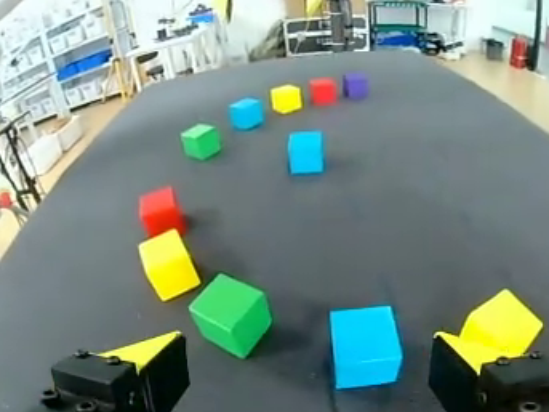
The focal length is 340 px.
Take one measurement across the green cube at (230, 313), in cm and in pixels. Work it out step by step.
True size ≈ 3.9 cm
Endpoints: (203, 292), (261, 336)
Apparent size = √((261 − 203)² + (336 − 292)²) = 73 px
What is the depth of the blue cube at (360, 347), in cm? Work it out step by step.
True size ≈ 2.9 cm
Endpoints: (333, 350), (399, 344)
Apparent size = √((399 − 333)² + (350 − 344)²) = 66 px
Distance = focal length × true size ÷ apparent size = 340 × 2.9 ÷ 66 = 14.9 cm
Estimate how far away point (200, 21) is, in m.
2.89
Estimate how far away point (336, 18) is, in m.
2.36
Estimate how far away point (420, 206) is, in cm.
26.7
